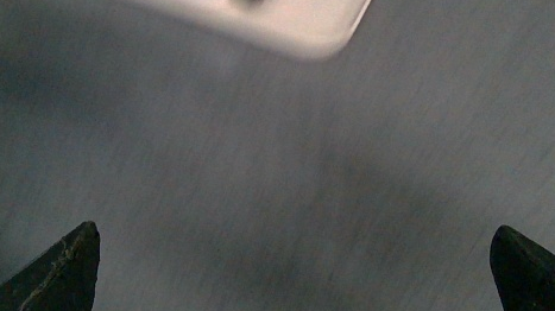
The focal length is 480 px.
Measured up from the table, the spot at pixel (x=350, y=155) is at 0.0 centimetres.
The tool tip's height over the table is 18.3 centimetres.
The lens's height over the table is 27.9 centimetres.
